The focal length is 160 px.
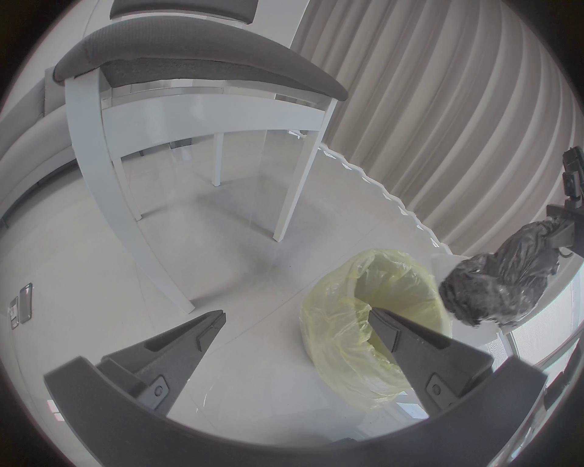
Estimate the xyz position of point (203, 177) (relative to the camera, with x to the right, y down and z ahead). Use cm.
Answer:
(-40.4, -25.6, 63.6)

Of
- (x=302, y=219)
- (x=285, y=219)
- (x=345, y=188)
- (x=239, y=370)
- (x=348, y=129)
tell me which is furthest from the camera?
(x=348, y=129)

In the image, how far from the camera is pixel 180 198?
516 millimetres

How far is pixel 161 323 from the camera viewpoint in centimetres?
26.1

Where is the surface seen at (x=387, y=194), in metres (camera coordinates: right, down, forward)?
(0.784, -0.322, 1.160)

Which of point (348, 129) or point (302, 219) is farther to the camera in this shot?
point (348, 129)

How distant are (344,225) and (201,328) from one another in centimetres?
70.3

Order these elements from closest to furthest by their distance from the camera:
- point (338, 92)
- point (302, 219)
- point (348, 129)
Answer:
point (338, 92)
point (302, 219)
point (348, 129)

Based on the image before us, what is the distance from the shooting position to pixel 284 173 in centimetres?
86.2

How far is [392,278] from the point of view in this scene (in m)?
0.283

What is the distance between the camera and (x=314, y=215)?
0.681 metres

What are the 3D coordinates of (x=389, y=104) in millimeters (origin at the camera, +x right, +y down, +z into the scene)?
(744, -997, 880)

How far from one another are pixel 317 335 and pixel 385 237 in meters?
0.725

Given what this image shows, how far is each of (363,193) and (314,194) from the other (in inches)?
17.66

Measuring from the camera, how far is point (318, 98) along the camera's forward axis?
0.769 feet

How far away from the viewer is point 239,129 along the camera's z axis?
0.146 metres

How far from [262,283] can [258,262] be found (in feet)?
0.224

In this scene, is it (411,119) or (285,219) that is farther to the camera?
(411,119)

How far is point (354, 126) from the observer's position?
1.173 meters

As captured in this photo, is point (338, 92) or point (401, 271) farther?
point (401, 271)

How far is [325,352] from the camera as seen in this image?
17.2cm

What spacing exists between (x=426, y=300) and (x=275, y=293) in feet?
1.169

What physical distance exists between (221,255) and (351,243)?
0.495m
